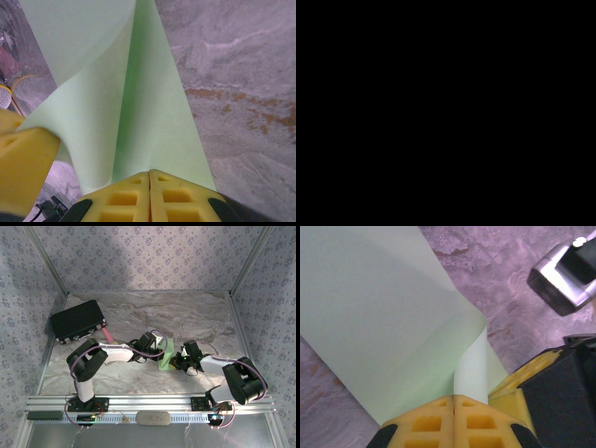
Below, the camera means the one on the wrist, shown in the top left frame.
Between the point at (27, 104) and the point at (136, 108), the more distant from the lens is the point at (27, 104).
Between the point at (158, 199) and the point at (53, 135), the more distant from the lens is the point at (53, 135).
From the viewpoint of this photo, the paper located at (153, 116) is 7 cm away.
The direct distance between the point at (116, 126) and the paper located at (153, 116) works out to 2 cm.
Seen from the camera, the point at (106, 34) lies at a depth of 7 cm.
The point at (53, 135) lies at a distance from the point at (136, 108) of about 5 cm.
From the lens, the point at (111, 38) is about 7 cm away.
